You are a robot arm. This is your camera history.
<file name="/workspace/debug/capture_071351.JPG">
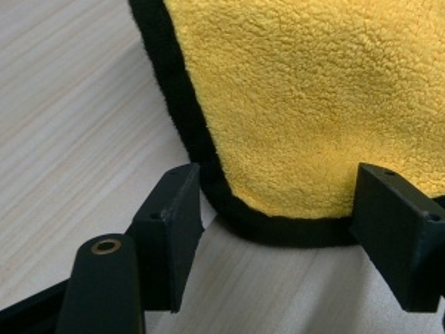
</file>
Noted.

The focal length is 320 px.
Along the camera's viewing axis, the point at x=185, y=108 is 10 cm out.
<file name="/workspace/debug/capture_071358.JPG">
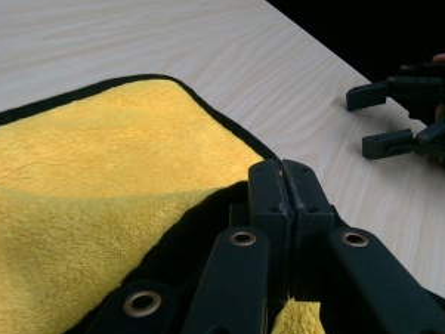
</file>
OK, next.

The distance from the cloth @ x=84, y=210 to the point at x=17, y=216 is 2 cm.
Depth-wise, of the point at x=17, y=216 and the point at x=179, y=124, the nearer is the point at x=17, y=216.
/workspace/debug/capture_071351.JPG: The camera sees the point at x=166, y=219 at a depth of 7 cm.
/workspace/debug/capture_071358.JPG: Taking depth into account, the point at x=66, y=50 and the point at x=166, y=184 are 12 cm apart.
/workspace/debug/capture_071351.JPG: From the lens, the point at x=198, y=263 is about 11 cm away.
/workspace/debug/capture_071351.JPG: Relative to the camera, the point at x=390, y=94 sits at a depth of 8 cm.
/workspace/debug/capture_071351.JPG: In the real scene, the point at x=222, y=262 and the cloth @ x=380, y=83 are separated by 7 cm, point to point.
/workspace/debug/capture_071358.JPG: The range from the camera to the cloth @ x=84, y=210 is 13 cm.
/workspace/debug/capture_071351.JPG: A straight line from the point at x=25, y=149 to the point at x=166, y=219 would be 10 cm long.
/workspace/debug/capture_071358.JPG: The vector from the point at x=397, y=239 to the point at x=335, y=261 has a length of 20 cm.
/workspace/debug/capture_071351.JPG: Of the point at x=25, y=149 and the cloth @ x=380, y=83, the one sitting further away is the point at x=25, y=149.
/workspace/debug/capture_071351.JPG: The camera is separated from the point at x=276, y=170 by 9 cm.
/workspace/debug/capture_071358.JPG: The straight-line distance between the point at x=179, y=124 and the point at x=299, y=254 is 15 cm.
